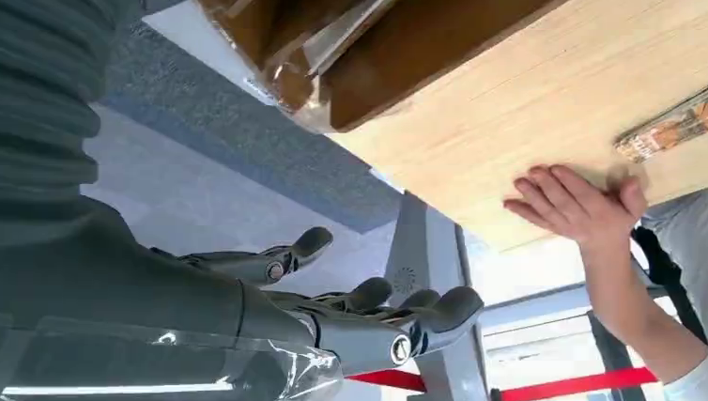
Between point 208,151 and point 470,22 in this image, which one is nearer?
point 470,22

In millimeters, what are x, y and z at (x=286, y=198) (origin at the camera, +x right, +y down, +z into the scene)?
(-301, -8, 1847)

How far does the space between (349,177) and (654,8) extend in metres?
1.455

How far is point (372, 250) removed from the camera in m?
2.333

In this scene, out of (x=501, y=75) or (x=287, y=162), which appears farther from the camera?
(x=287, y=162)

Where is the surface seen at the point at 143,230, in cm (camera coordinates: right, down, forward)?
(-105.0, 15.0, 206.5)

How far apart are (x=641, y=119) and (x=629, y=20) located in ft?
0.422

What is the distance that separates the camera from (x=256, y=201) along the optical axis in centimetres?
186.4

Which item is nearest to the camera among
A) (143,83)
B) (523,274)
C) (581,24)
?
(581,24)

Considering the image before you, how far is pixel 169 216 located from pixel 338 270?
1.058 m

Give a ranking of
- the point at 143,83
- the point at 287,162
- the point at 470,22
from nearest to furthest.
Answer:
the point at 470,22, the point at 143,83, the point at 287,162

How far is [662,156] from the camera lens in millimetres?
422

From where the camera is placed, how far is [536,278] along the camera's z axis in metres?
2.801

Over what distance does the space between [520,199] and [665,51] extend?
0.713 ft

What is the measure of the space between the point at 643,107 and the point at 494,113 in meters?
0.139

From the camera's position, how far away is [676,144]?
388mm

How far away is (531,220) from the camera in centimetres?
48.6

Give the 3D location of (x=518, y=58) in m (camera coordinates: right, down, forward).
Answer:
(0.129, -0.111, 0.310)

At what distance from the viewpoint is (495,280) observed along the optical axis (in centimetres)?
280.4

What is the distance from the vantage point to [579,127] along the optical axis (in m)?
0.378

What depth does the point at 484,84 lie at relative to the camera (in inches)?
13.01

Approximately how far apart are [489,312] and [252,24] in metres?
3.555

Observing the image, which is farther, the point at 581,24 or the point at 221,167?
the point at 221,167
